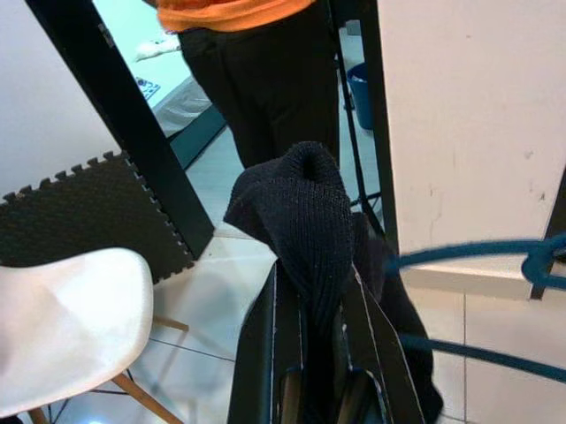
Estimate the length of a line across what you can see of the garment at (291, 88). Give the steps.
Actual span ≈ 28.9 cm
Edge pixels: (215, 105), (336, 79)
Apparent span = sqrt((336 - 215)^2 + (105 - 79)^2) = 124 px
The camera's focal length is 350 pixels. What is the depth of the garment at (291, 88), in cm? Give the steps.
Distance = focal length * actual span / apparent span = 350 * 28.9 / 124 = 81.6 cm
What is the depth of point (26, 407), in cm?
61.9
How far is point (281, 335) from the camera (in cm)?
6.7
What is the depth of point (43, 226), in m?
1.064
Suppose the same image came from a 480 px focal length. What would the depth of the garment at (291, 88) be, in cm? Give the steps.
Distance = focal length * actual span / apparent span = 480 * 28.9 / 124 = 111.9 cm
